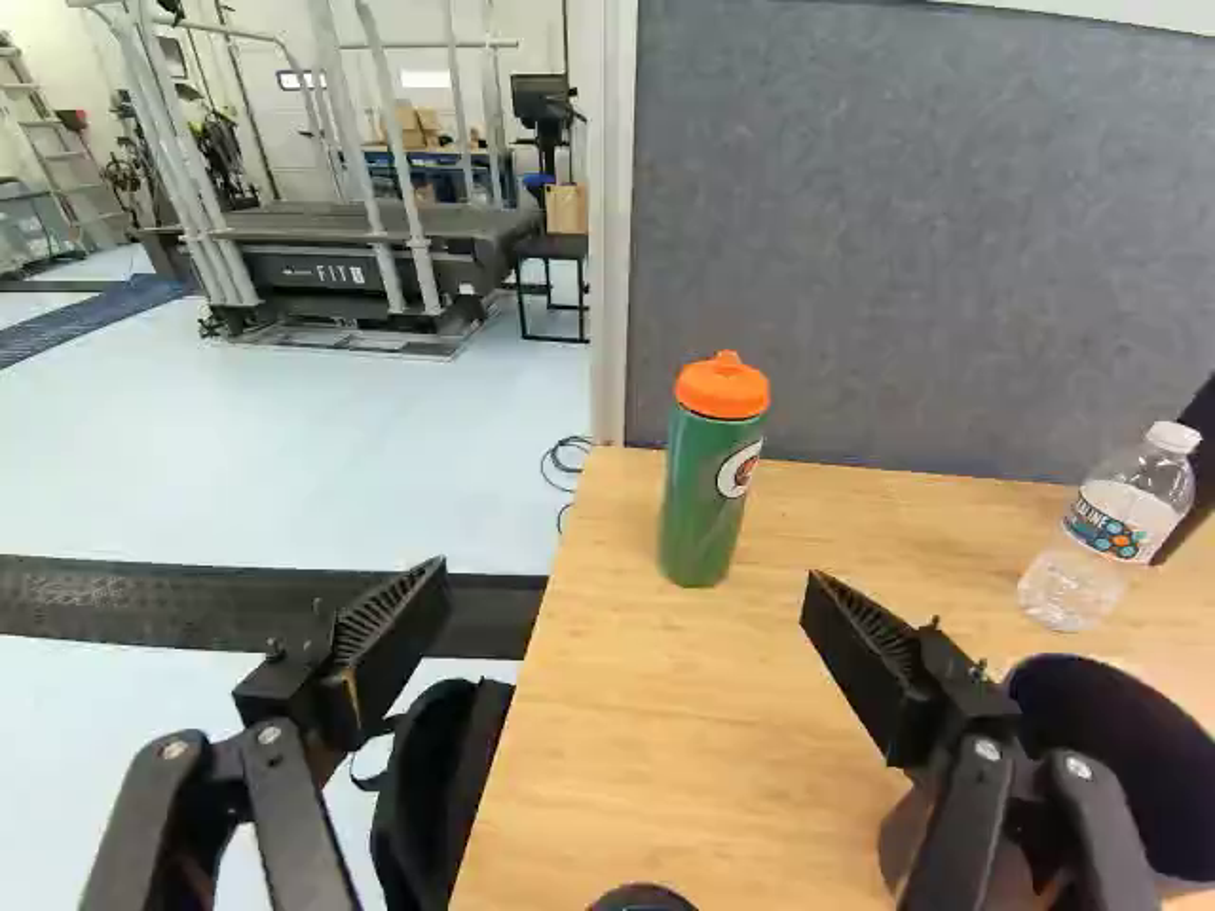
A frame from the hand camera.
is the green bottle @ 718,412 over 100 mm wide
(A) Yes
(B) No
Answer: B
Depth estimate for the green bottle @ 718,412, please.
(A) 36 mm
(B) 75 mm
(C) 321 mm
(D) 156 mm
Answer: C
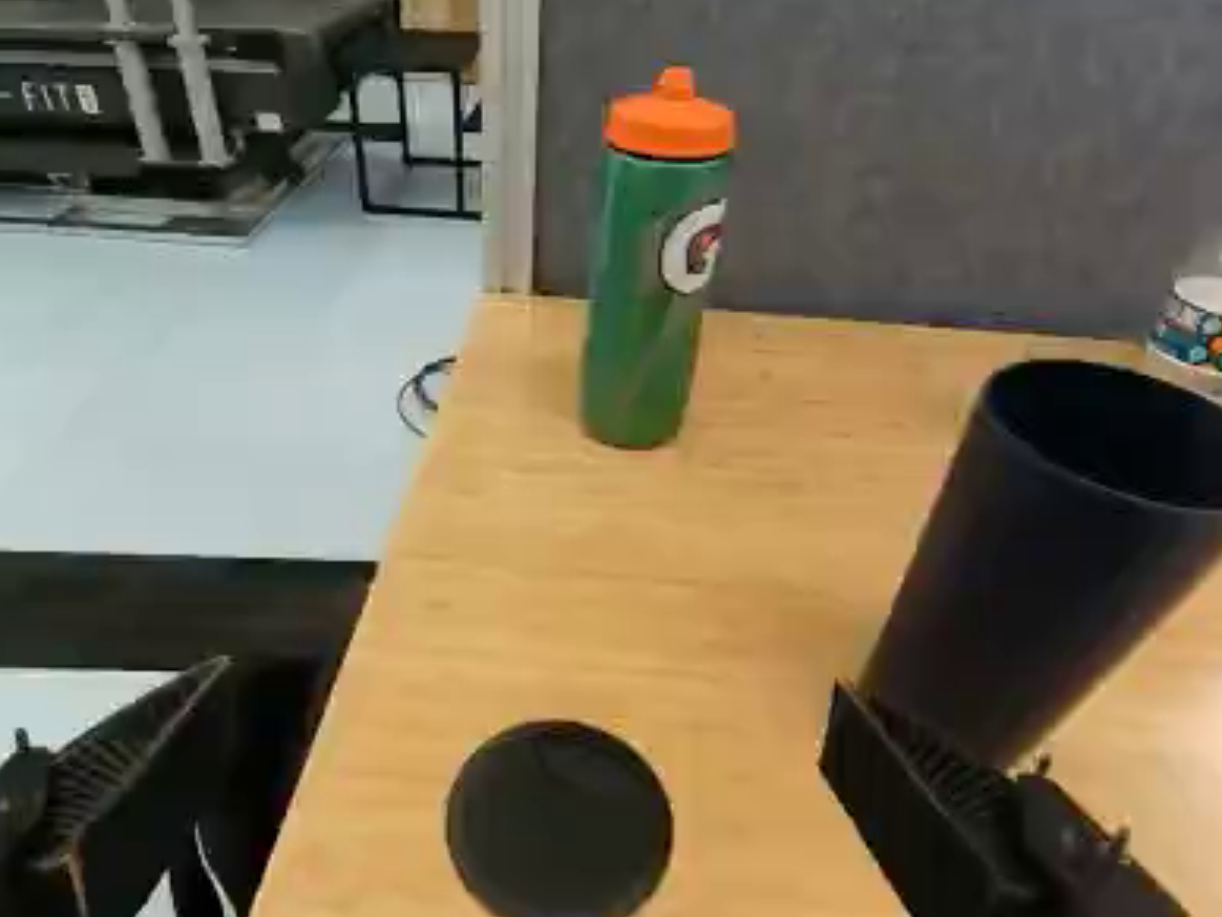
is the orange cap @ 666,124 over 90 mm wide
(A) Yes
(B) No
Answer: B
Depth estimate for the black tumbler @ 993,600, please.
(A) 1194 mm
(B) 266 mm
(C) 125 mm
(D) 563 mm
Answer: B
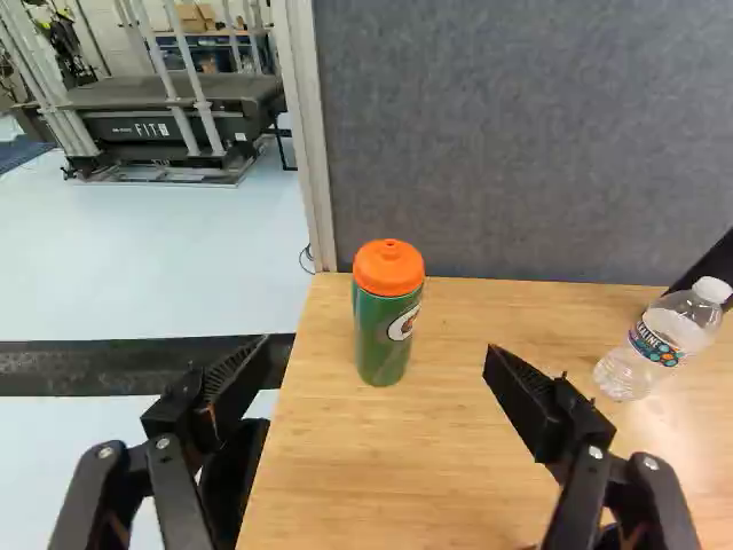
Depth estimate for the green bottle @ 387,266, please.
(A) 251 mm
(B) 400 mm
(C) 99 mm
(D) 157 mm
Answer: A
